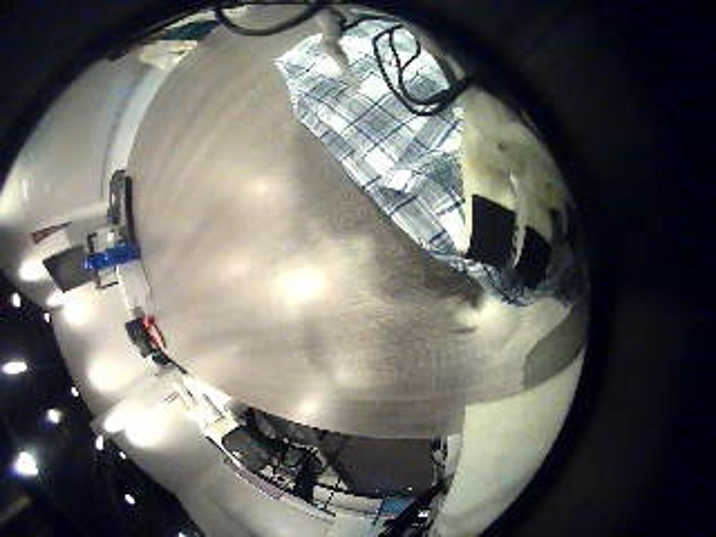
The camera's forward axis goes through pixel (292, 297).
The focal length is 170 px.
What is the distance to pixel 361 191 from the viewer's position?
4.73 inches

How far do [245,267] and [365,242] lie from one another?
6.07 inches

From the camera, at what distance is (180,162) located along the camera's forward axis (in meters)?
0.228

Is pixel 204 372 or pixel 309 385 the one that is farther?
pixel 204 372

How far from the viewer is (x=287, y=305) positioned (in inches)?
8.03

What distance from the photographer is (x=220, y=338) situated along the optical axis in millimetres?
332

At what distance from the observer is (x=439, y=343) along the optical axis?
0.124m

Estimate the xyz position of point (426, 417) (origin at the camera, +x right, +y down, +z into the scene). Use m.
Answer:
(0.178, 0.158, 0.149)

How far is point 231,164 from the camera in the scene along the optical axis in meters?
0.175

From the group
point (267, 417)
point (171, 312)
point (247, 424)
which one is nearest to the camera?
point (171, 312)

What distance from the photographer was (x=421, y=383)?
14.4cm

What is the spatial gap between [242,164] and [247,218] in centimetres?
7.1

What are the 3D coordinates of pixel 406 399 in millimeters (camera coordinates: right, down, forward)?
(140, 125, 159)

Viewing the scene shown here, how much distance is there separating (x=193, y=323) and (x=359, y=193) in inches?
17.09

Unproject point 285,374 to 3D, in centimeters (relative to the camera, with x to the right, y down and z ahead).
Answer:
(-1.0, 12.5, 25.7)

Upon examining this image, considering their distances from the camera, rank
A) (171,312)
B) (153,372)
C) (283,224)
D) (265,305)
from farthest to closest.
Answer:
(153,372) → (171,312) → (265,305) → (283,224)

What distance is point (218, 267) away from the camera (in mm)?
252

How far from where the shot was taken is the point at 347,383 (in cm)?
19.7

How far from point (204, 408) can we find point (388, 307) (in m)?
2.720

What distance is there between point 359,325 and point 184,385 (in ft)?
11.742

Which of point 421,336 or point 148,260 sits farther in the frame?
point 148,260

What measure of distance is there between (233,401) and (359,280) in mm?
1509

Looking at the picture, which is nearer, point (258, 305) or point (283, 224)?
point (283, 224)
